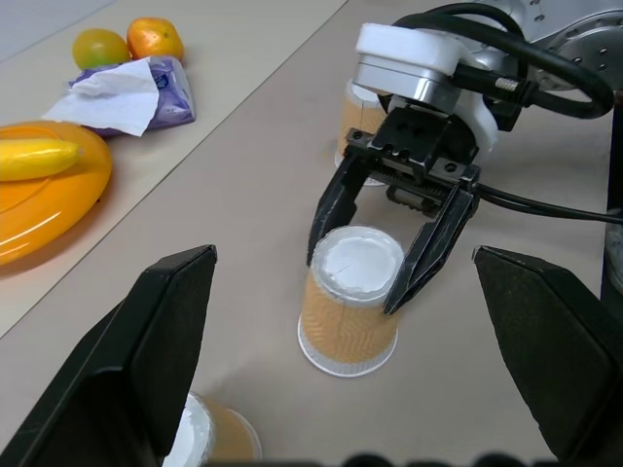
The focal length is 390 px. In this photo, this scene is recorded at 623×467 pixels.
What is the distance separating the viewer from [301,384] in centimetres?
24.9

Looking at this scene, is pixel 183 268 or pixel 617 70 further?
pixel 617 70

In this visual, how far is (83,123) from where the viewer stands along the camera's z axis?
38.4 cm

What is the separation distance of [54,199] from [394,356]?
0.300 metres

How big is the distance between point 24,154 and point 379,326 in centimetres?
30.7

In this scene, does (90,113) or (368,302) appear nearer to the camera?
(368,302)

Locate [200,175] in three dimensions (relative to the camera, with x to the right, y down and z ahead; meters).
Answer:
(-0.109, -0.059, 0.378)

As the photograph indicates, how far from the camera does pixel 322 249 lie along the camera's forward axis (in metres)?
0.214

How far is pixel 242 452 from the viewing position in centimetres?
20.2

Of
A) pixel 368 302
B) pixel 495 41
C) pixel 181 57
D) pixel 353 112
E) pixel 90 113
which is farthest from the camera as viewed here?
pixel 181 57

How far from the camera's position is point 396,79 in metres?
0.178

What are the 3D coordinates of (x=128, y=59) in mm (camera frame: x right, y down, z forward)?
(-229, -220, 474)

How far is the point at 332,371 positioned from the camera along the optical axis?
0.823 feet

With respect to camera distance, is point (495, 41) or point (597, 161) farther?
point (597, 161)

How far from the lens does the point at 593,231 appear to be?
0.304m

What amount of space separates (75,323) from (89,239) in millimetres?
82

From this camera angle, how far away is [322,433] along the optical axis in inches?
9.04

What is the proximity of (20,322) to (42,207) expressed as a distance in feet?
0.305

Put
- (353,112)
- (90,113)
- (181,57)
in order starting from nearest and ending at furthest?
(353,112) < (90,113) < (181,57)

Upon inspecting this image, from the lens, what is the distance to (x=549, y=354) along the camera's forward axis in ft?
0.238

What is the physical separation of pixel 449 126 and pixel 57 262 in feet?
1.062

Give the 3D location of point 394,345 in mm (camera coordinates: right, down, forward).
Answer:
(57, 75, 258)

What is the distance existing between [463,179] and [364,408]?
150 millimetres
